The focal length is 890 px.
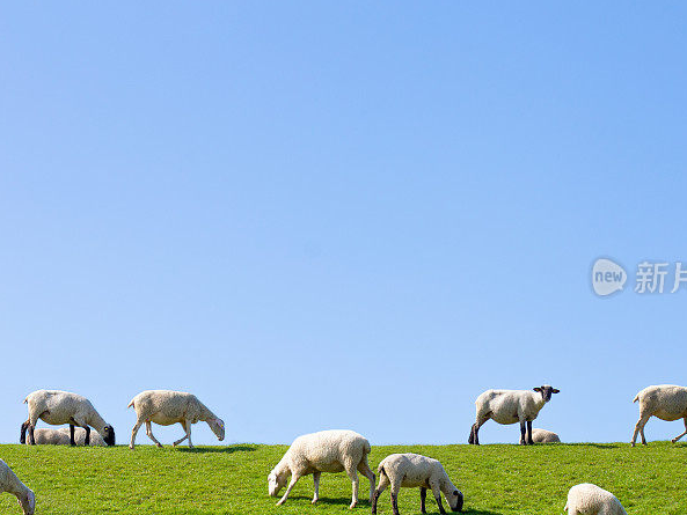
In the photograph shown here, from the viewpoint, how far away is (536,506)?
96.6 feet

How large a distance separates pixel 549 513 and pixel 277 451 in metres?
13.2

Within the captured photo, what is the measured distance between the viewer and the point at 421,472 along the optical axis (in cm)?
2737

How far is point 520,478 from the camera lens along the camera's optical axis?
32.8 m

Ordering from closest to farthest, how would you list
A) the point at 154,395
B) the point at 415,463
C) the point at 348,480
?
the point at 415,463 < the point at 348,480 < the point at 154,395

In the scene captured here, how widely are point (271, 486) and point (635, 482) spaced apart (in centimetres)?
1341

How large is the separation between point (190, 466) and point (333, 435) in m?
8.80

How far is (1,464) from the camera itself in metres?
27.5

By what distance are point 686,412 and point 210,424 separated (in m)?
21.9

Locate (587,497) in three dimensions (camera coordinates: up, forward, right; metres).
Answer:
(-6.76, 24.60, 6.88)

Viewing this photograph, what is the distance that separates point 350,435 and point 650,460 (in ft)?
47.4

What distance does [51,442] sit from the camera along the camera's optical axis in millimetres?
51883

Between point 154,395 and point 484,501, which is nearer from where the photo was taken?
point 484,501

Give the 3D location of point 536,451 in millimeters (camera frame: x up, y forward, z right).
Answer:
(-8369, 37687, 8308)

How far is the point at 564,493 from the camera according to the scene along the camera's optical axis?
3090 cm

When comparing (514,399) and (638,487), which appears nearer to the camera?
(638,487)

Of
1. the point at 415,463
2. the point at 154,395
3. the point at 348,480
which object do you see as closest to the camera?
the point at 415,463

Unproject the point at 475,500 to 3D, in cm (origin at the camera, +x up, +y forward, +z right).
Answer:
(-834, 3011, 452)

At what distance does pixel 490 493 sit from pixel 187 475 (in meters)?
11.5

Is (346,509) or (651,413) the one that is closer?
(346,509)

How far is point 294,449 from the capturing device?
29552 mm

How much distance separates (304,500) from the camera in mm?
30123

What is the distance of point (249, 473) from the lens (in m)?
34.0
